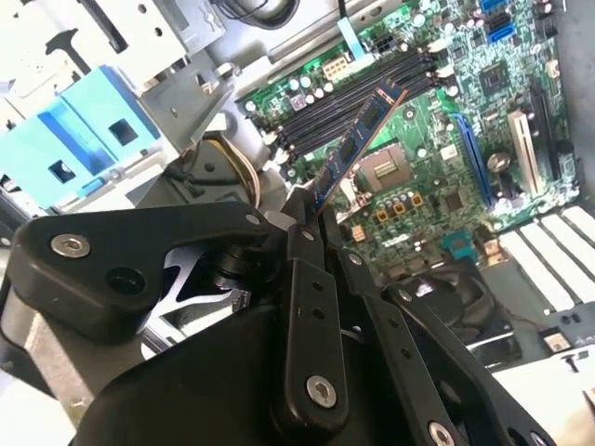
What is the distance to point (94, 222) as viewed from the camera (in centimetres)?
7.8

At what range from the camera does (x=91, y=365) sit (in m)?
0.06

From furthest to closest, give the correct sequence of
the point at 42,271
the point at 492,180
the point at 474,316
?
the point at 492,180
the point at 474,316
the point at 42,271

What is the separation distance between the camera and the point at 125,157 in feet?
0.60

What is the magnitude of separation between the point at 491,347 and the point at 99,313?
11.32 inches

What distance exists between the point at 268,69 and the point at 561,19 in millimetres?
223

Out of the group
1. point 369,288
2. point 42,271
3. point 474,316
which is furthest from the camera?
point 474,316

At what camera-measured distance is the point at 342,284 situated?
106 mm

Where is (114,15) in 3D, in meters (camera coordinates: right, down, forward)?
(-0.078, -0.089, 0.155)

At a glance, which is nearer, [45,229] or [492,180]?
[45,229]

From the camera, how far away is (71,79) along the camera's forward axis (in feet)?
0.56

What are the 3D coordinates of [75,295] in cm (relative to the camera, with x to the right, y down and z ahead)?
(-3.8, 1.3, 6.3)

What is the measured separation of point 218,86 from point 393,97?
0.20m

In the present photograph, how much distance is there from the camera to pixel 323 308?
83 millimetres

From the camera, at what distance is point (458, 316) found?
0.30m

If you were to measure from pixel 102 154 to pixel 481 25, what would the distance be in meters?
0.28

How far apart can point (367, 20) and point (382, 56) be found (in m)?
0.03

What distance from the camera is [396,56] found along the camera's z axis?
0.961 ft

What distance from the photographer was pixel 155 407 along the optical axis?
0.06 m

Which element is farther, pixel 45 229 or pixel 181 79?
pixel 181 79

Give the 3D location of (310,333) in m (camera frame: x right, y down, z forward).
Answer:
(0.003, 0.022, 0.074)

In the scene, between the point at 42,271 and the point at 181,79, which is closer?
the point at 42,271

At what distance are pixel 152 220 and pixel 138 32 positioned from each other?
0.377 ft
